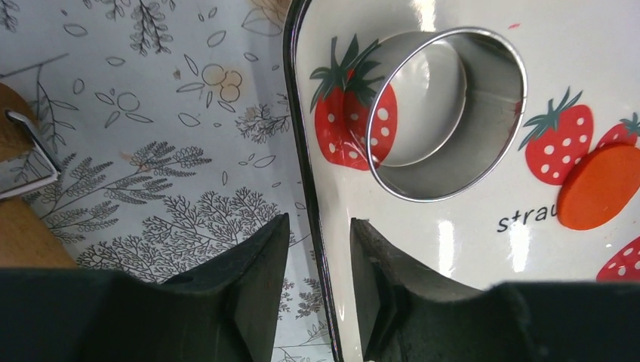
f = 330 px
Query: If a crop box centered on the ragged orange-red dough scrap at pixel 601,185 were slid until it was centered on the wooden roller at pixel 32,249, would it slide right or left?
Result: left
Query: Which way should the gripper drift, left or right, to bump into the ragged orange-red dough scrap at pixel 601,185?
Result: right
Query: Sorting items by how far they are from the camera, farthest first, does the ragged orange-red dough scrap at pixel 601,185 come after the wooden roller at pixel 32,249?
Result: no
Query: If you convert top-origin pixel y to y-up coordinates using y' = height - y, which has the smaller y', the ragged orange-red dough scrap at pixel 601,185 or the wooden roller at pixel 32,249?
Result: the wooden roller
